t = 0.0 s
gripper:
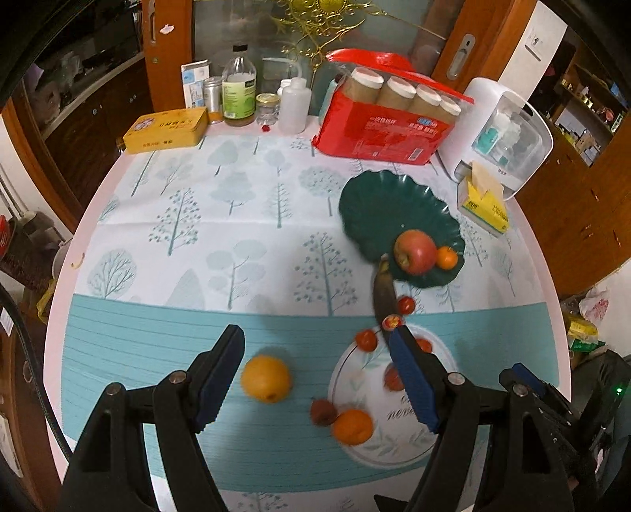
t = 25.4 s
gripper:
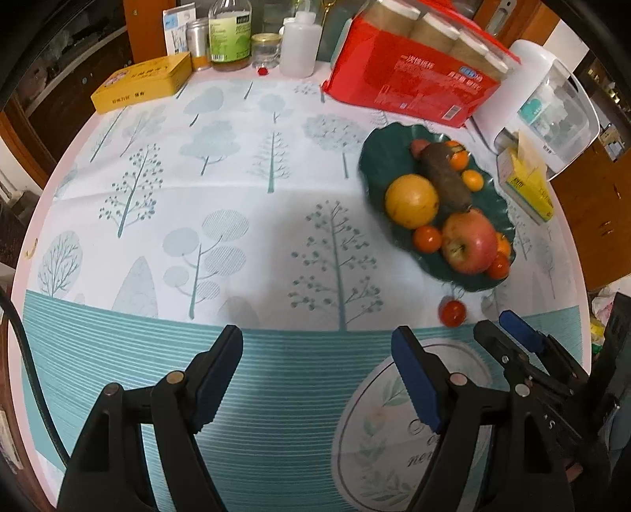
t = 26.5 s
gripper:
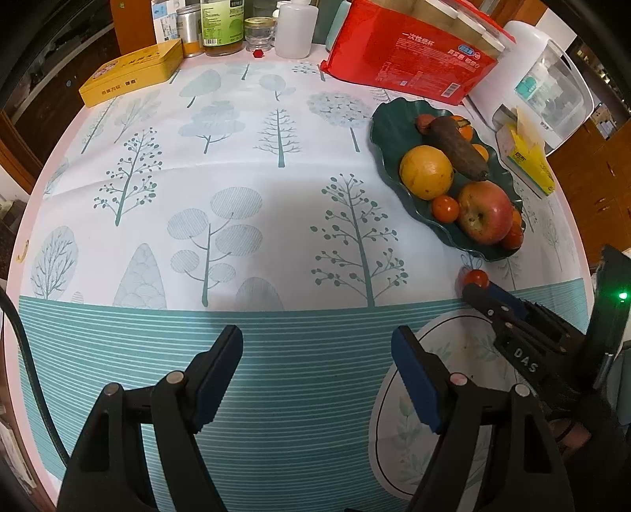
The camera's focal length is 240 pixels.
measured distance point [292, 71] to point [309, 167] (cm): 20.9
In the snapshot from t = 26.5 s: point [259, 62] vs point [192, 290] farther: point [259, 62]
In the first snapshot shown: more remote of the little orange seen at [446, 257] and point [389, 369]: little orange seen at [446, 257]
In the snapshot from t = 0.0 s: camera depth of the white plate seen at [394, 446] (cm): 23.4
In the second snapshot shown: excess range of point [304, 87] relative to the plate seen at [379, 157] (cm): 5.9
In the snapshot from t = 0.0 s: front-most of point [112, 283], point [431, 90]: point [112, 283]
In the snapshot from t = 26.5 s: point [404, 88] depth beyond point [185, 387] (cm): 22.4
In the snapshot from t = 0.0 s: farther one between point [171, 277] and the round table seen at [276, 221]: round table seen at [276, 221]
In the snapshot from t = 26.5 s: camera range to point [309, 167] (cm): 21.6
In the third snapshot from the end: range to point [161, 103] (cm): 43.9
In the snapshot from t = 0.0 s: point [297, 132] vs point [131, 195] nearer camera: point [131, 195]
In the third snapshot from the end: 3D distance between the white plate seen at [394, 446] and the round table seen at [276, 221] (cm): 35.7
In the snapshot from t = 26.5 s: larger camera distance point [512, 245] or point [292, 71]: point [292, 71]
